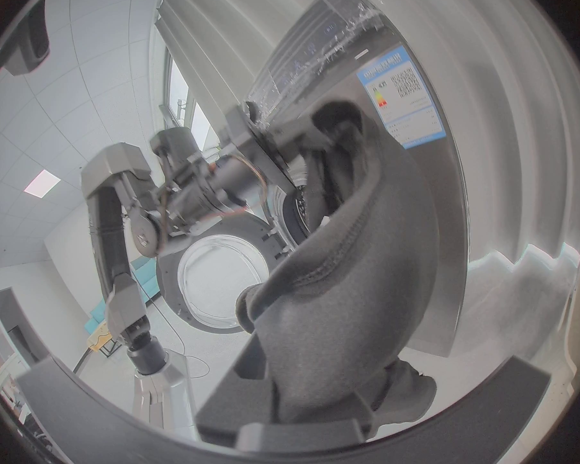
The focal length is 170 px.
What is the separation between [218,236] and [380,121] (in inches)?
18.63

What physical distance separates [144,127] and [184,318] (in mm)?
3522

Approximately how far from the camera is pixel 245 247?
0.511 m

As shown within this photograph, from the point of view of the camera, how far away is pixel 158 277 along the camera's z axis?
43.5 cm

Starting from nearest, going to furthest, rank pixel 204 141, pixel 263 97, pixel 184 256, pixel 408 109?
pixel 408 109, pixel 263 97, pixel 184 256, pixel 204 141

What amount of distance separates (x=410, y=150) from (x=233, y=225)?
1.524ft

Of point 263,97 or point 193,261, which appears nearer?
point 263,97

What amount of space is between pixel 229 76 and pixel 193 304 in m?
1.162

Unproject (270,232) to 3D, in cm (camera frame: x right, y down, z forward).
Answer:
(-6.4, 0.0, 53.9)

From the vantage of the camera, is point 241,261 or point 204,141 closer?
point 241,261

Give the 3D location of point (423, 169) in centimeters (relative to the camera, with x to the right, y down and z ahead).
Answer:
(16.7, -7.6, 16.8)

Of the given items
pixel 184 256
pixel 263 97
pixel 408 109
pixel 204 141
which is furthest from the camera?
pixel 204 141

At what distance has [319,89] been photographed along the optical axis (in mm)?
187

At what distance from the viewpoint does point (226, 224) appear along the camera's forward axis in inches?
19.08

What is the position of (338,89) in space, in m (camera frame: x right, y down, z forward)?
(0.066, -0.186, 0.173)

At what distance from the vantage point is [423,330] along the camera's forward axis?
323 millimetres

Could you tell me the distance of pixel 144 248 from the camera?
162 mm

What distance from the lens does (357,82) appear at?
152 mm

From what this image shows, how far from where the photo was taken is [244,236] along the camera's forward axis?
0.509 meters

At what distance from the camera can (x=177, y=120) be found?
6.181 feet

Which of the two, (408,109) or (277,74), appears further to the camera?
(277,74)

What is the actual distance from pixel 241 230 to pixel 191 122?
7.508 feet

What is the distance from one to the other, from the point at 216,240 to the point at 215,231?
2.8 cm
